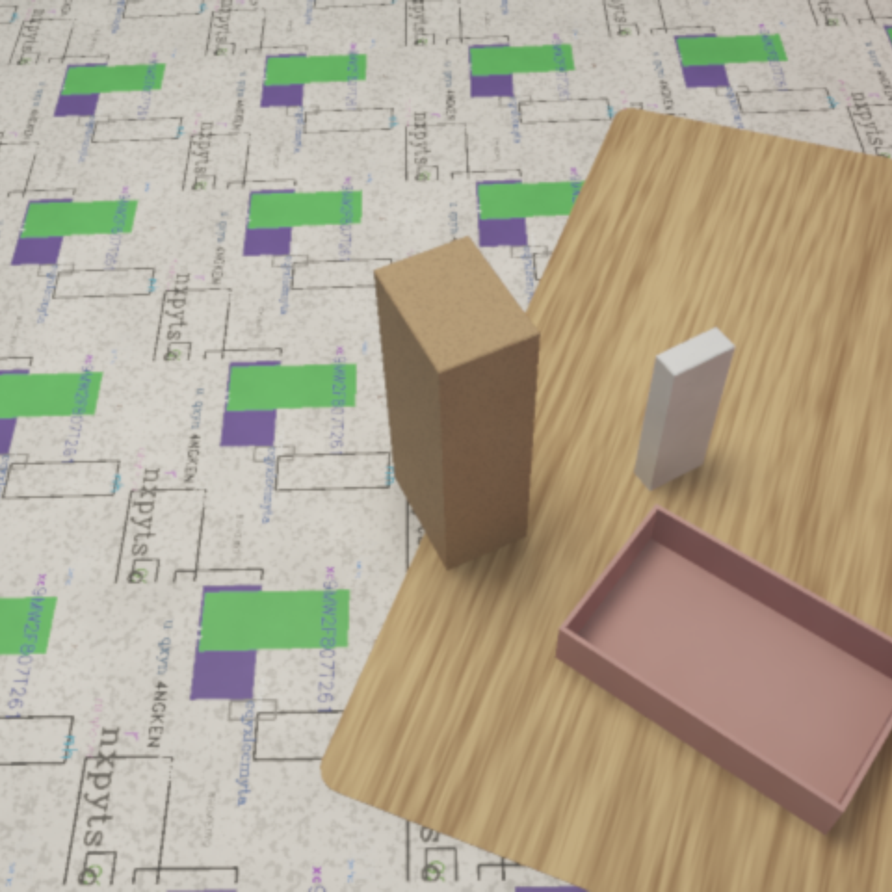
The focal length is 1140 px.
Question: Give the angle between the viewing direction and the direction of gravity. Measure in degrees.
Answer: 36°

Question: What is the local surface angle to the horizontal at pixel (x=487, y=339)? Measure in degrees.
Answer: 1°

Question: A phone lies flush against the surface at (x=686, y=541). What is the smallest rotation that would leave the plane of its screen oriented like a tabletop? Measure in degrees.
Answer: 90°

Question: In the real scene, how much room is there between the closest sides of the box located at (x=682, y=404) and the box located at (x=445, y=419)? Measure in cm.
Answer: 8cm

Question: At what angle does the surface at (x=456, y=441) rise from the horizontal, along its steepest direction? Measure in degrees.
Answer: 90°

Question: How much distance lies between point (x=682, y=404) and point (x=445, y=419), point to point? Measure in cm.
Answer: 16cm

